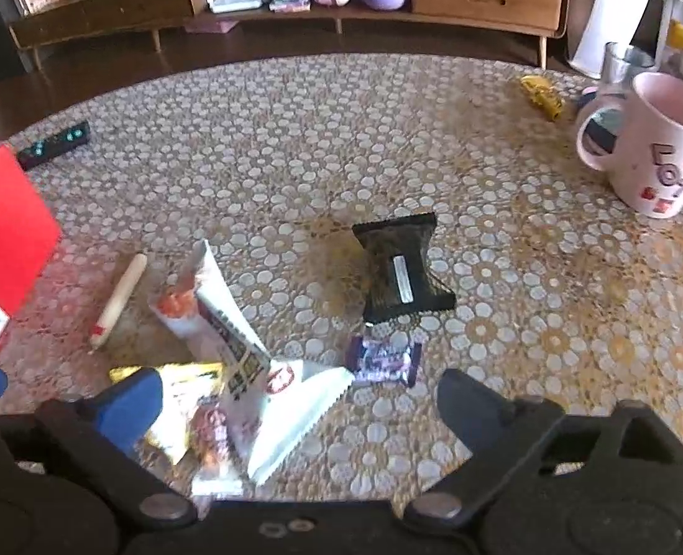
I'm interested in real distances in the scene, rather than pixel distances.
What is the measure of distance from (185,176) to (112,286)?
125 mm

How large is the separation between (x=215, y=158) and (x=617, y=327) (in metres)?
0.353

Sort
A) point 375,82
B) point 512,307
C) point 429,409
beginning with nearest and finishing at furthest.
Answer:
point 429,409, point 512,307, point 375,82

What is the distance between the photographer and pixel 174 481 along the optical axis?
225 millimetres

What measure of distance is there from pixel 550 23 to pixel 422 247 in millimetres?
1393

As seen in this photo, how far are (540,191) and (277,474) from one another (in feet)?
0.925

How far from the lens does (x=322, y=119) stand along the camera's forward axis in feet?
1.388

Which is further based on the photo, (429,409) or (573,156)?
(573,156)

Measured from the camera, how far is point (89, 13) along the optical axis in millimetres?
1568

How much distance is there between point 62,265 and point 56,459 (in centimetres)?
32.3

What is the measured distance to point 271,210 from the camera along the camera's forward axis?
350 millimetres

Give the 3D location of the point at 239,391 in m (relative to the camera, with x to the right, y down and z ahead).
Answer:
(-0.052, 0.060, 0.232)

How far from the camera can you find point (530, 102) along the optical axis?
16.64 inches

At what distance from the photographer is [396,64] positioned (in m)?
0.485

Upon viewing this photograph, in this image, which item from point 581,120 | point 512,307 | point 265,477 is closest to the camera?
point 265,477

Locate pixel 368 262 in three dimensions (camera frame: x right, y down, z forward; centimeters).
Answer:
(1.8, -1.0, 31.2)

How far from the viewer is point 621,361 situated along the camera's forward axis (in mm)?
247

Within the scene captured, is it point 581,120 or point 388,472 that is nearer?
point 388,472

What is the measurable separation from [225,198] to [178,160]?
85 millimetres

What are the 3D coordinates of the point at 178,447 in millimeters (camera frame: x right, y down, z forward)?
(-84, 90, 221)

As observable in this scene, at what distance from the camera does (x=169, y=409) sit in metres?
0.220

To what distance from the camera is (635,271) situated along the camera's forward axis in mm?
288

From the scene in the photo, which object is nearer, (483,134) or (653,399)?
(653,399)
